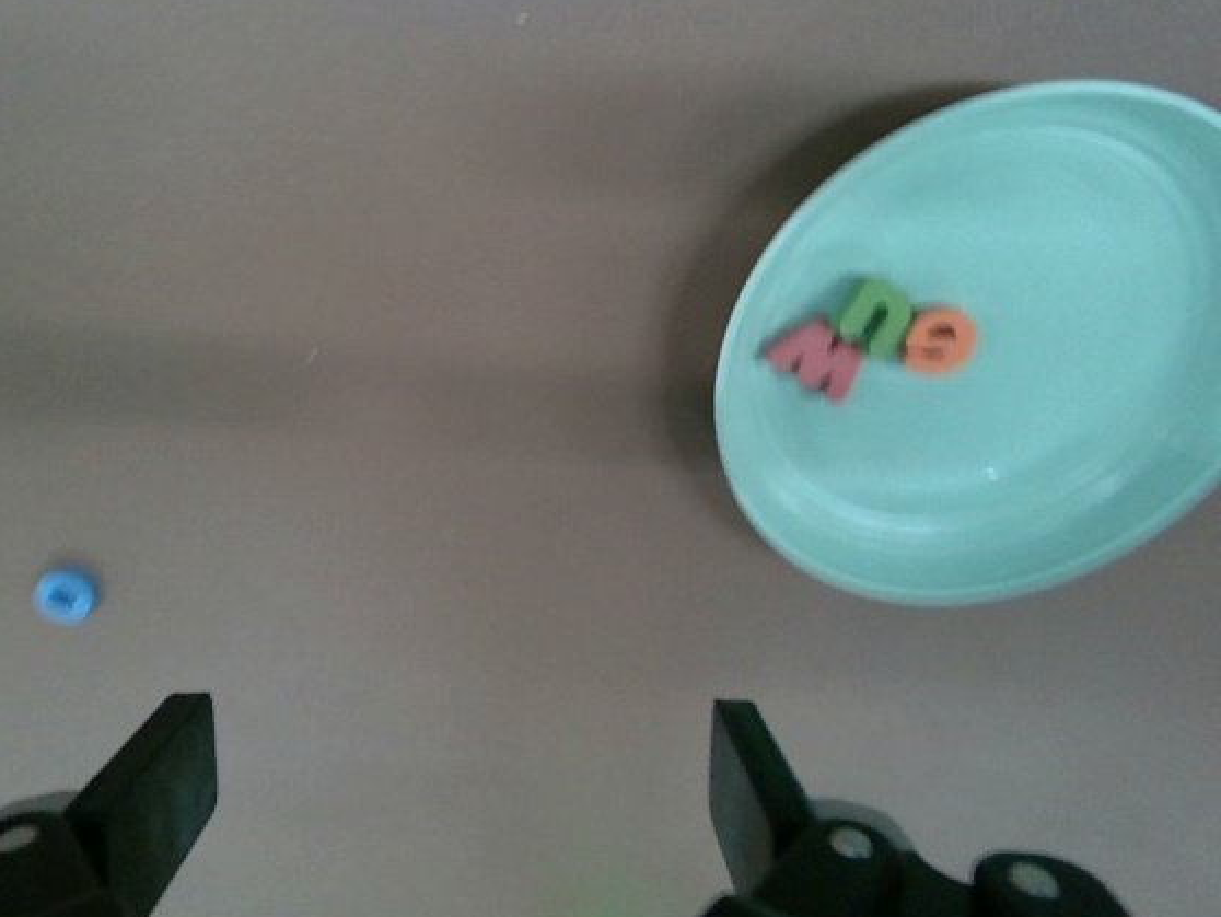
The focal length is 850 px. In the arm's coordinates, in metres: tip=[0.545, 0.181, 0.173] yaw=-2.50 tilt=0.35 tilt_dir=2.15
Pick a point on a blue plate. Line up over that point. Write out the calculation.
Blue plate: at (1049, 209)
Where the gripper would land: (502, 355)
Error right in the image ≈ 0.187 m
Error up in the image ≈ 0.057 m
Image right, in the arm's axes = (cos(yaw), sin(yaw)) = (cos(-2.50), sin(-2.50)) = (-0.801, -0.598)
Image up, in the arm's axes = (-sin(yaw), cos(yaw)) = (0.598, -0.801)
Move = error right · image right + error up · image up = 0.187 · (-0.801, -0.598) + 0.057 · (0.598, -0.801) = (-0.116, -0.157) m
Target = tip + move = (0.545, 0.181) + (-0.116, -0.157) = (0.429, 0.024) m
Length of the move = √((-0.116)² + (-0.157)²) = 0.195 m
Lined up already (within 0.02 m)? 0.195 ≥ 0.02, so no
